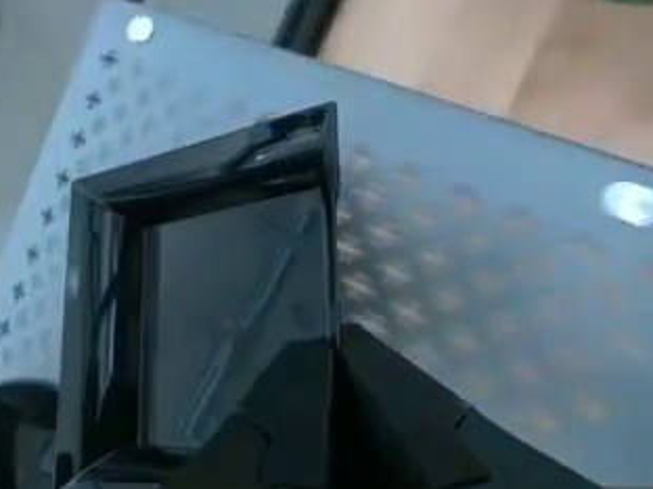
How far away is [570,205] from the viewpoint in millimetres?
164

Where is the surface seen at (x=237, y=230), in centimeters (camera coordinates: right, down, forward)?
(-1.8, -0.3, 13.2)

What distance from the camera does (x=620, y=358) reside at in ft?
0.51

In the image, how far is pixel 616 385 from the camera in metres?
0.15

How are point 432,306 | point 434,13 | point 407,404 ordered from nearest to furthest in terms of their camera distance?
point 407,404
point 432,306
point 434,13

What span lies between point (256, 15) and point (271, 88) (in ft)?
4.42

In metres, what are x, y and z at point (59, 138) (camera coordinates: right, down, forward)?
(-0.104, -0.041, 0.254)

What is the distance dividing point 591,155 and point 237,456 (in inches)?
5.04

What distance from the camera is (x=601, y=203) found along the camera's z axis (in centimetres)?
16.1

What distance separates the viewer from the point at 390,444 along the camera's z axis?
72 mm

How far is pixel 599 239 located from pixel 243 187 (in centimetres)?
8.4

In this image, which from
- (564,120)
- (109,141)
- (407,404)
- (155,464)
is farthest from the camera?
(564,120)

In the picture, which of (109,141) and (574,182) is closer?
(574,182)

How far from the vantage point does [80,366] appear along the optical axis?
0.424ft

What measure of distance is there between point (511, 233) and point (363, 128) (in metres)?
0.05

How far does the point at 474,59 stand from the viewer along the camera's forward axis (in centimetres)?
34.5

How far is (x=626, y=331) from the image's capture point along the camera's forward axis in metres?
0.15

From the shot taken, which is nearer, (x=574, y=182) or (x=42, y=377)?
(x=574, y=182)

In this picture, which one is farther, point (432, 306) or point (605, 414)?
point (432, 306)

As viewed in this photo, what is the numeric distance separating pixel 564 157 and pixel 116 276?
0.11 m

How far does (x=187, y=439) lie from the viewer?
0.13 metres

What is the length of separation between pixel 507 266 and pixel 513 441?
10.3 centimetres

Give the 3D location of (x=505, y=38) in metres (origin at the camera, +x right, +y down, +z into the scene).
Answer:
(0.086, -0.101, 0.339)
